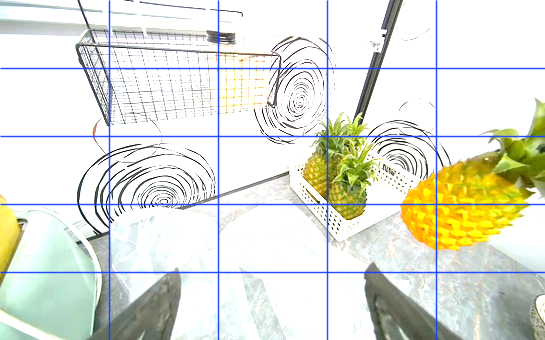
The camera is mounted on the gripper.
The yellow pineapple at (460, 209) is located 28.0cm from the end effector's fingertips.
